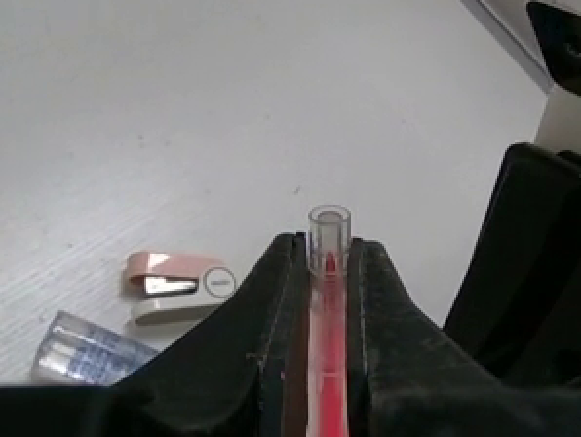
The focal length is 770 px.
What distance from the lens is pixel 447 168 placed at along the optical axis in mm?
638

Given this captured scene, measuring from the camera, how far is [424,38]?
2.307 ft

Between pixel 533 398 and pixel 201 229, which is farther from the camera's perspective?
pixel 201 229

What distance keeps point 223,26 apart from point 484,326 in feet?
1.502

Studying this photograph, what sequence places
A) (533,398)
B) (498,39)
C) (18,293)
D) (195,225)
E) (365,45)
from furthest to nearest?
(498,39), (365,45), (195,225), (18,293), (533,398)

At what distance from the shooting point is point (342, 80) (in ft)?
2.089

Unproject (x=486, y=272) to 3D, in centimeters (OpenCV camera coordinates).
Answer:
(5.5, 1.5, 21.1)

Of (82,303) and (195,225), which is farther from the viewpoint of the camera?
(195,225)

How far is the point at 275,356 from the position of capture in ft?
0.292

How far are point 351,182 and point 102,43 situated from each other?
21.1cm

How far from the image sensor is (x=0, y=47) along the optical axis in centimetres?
52.7

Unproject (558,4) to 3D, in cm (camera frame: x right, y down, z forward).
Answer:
(6.9, -5.5, 18.8)

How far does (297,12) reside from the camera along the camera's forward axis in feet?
2.139

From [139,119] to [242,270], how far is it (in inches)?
5.08

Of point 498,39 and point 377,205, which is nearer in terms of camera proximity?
point 377,205

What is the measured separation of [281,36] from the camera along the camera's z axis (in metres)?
0.633

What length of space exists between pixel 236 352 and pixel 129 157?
453 mm

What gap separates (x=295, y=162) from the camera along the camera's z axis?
1.901 ft

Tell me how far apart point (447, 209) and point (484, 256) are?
41.3 cm

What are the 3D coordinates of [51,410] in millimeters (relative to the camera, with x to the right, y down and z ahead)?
(-10, 8, 35)

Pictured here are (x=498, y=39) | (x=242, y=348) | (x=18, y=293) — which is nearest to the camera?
(x=242, y=348)

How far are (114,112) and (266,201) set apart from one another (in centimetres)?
12.2

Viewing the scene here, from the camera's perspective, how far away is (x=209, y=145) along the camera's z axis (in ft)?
1.828
